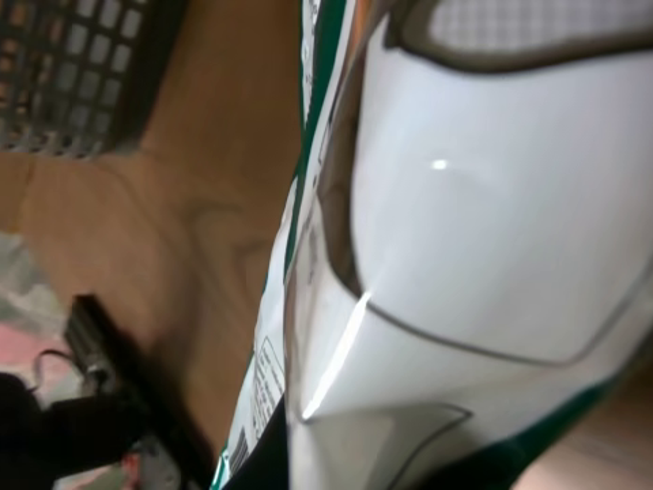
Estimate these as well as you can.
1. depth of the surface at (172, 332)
Depth: 0.429 meters.
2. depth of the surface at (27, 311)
Depth: 0.879 meters.
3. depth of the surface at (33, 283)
Depth: 0.865 meters.
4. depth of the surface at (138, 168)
Depth: 0.513 meters.
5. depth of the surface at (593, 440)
Depth: 0.198 meters.
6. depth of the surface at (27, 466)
Depth: 0.317 meters.
